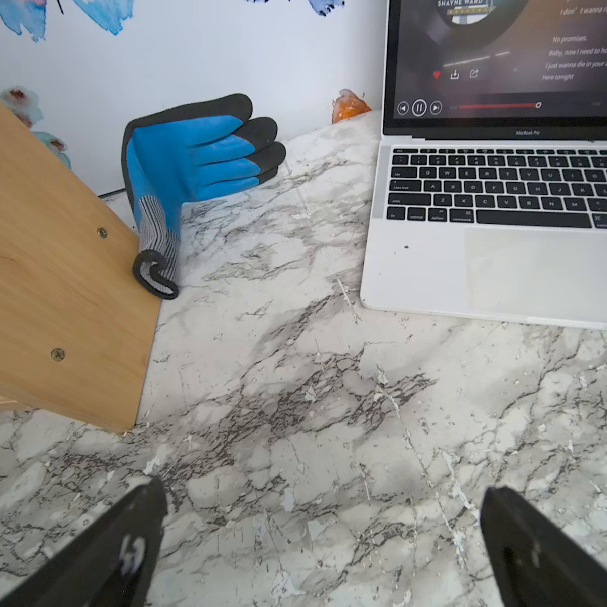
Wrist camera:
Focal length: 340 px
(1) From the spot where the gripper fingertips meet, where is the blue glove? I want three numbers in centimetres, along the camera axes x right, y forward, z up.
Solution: (-12.0, 23.4, 19.2)
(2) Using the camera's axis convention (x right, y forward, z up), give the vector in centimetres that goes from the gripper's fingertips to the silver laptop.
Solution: (21.1, 20.9, 13.4)
